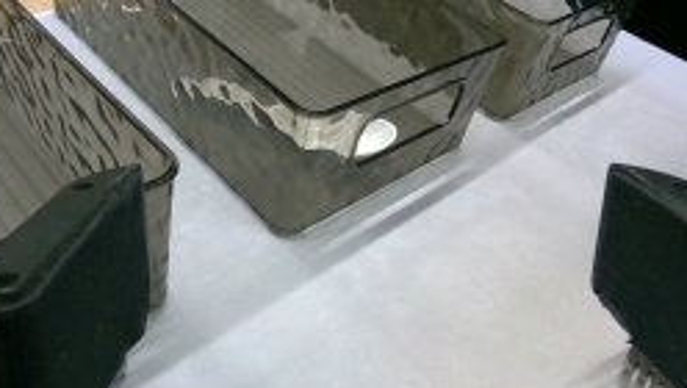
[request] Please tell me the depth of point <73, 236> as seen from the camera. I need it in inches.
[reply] About 2.9 inches
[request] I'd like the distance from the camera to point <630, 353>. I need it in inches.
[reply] About 11.2 inches
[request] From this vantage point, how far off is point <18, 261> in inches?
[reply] About 2.7 inches
